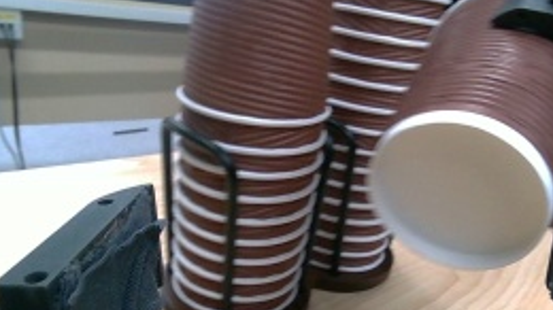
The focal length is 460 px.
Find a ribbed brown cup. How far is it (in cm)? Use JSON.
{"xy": [262, 15], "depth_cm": 22.1}
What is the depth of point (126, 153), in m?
2.251
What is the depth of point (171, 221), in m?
0.301
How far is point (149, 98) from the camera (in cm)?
172.5
